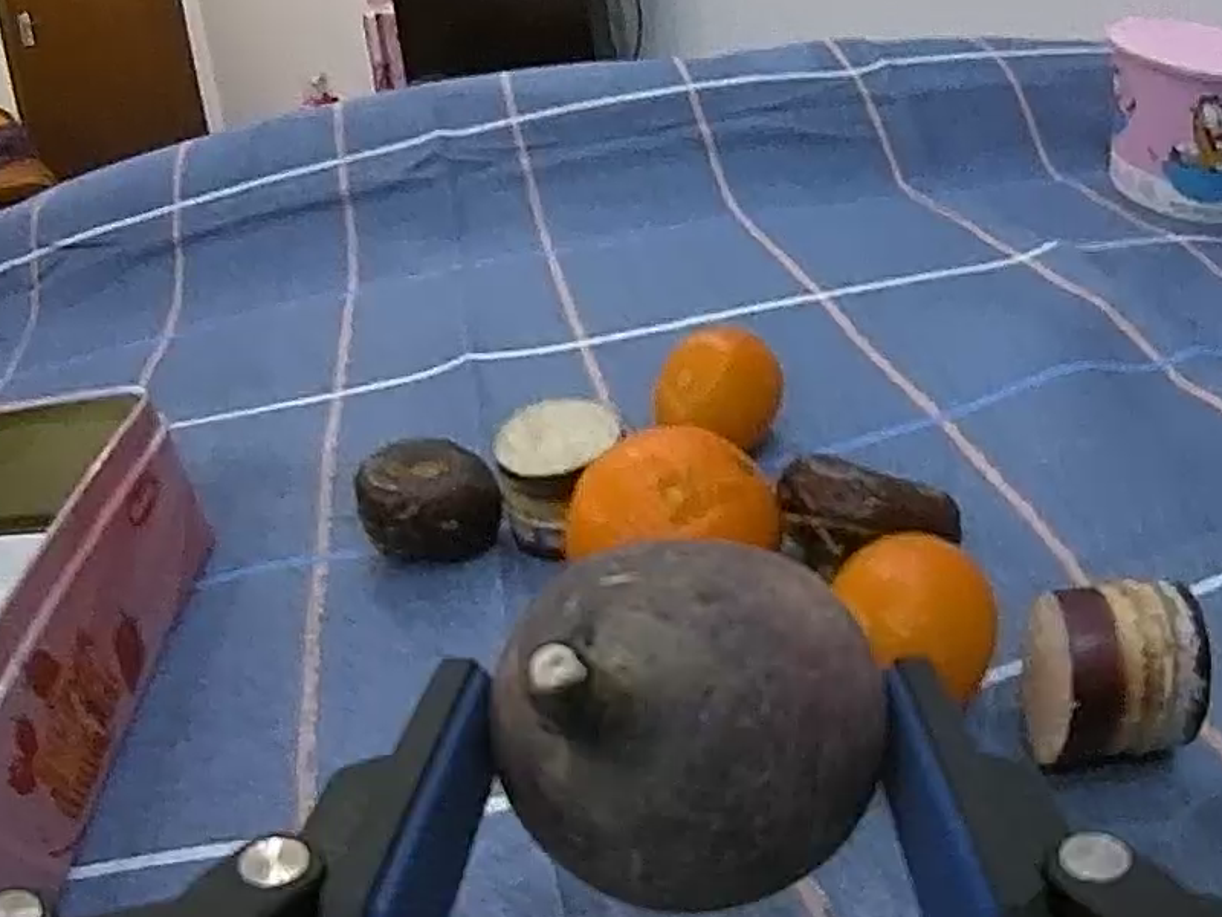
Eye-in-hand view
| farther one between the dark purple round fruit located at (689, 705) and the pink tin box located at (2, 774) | the pink tin box |
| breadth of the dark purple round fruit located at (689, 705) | 5 centimeters |
